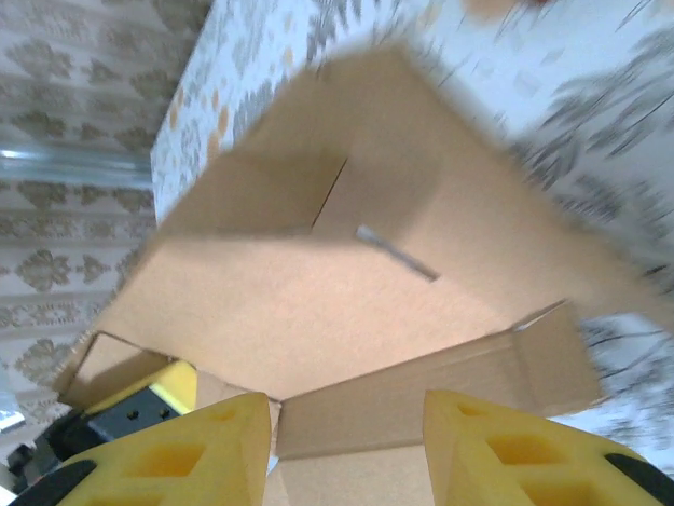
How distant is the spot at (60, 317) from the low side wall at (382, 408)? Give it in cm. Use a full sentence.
As the crow flies, the low side wall at (382, 408) to the spot at (60, 317) is 62.4 cm.
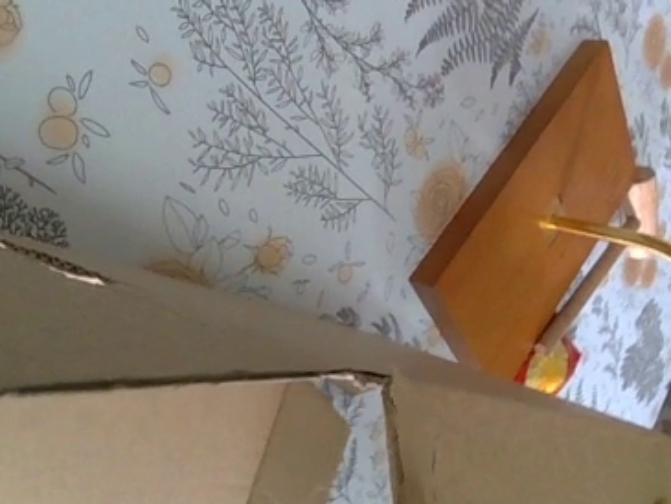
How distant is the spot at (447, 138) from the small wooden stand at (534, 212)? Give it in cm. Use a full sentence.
As the crow flies, the small wooden stand at (534, 212) to the spot at (447, 138) is 8.3 cm.
